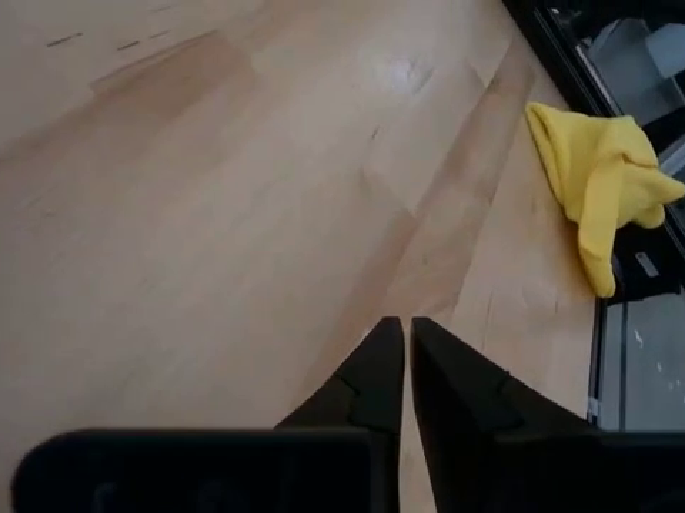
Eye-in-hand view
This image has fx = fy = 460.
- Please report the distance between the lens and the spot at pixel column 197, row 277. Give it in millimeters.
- Roughly 171 mm.
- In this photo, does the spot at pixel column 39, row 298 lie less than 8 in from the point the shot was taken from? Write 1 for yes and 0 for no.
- 1
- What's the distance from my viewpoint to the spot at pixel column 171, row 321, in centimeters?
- Roughly 16 cm.
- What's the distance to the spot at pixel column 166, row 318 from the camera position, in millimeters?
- Roughly 159 mm.
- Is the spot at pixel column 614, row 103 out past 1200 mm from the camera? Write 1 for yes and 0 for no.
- 0
